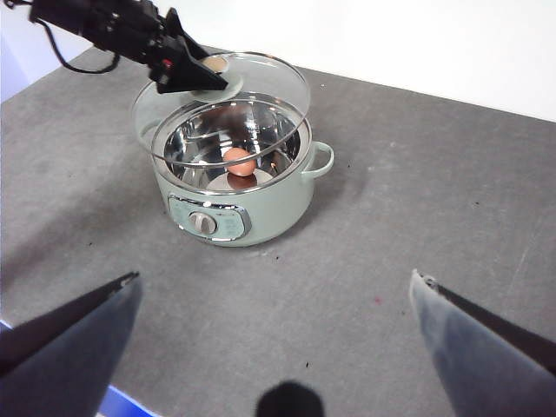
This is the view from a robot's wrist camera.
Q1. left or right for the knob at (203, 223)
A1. left

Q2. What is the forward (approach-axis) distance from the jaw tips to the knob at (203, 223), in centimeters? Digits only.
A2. 36.9

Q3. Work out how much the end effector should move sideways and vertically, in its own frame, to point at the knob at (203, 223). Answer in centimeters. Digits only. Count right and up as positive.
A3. (-10.9, -13.9)

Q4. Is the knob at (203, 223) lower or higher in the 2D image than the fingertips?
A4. higher

